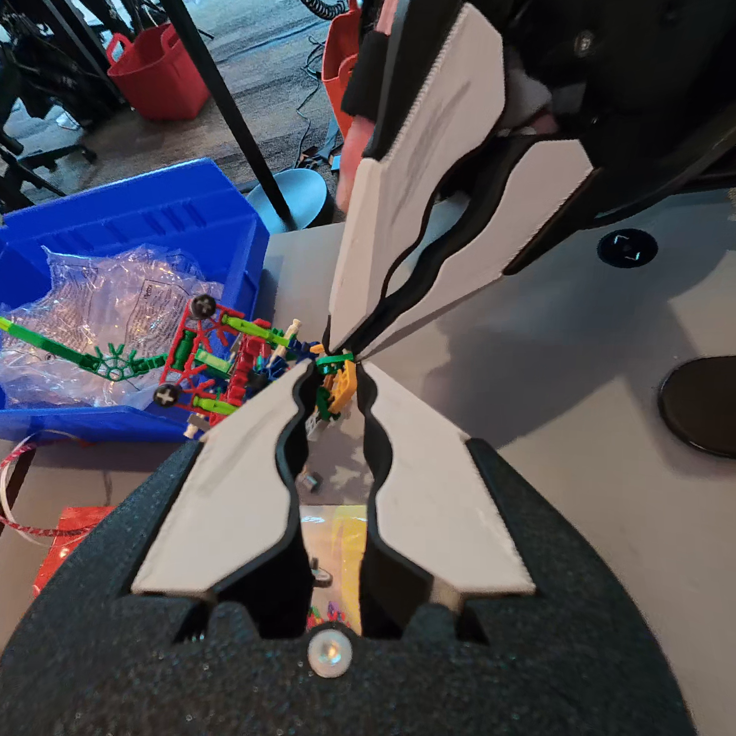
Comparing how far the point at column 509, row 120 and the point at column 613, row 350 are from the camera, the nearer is the point at column 509, row 120.
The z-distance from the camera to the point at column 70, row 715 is 3.9 centimeters.
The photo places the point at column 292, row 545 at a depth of 6.6 centimeters.
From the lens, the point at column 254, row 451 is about 8.8 centimeters away.
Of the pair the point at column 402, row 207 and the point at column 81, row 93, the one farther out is the point at column 81, row 93.
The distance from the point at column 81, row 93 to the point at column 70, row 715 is 322.2 centimeters.
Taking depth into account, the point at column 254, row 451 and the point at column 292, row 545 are 2.8 centimeters apart.
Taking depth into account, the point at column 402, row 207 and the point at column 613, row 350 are 20.6 centimeters apart.
